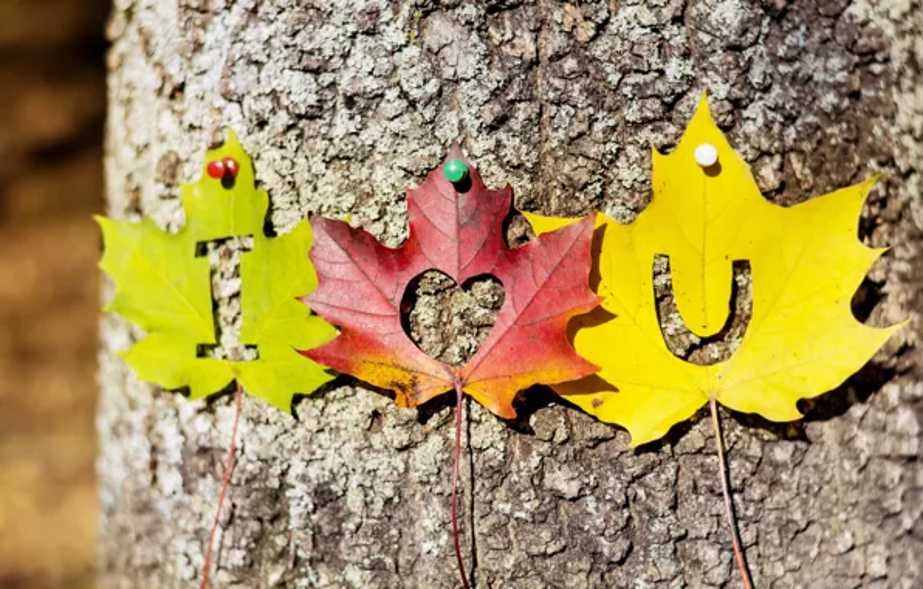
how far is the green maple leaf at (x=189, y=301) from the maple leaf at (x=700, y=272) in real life About 7.1 in
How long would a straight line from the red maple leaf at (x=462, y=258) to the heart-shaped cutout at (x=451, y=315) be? About 0.8 in
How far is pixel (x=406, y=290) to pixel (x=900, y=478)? About 7.5 in
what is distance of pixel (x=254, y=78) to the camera About 14.8 in
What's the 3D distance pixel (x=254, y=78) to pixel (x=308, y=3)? About 1.3 in
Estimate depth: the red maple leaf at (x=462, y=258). About 13.8 in
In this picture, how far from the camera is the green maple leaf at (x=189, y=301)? About 15.0 in
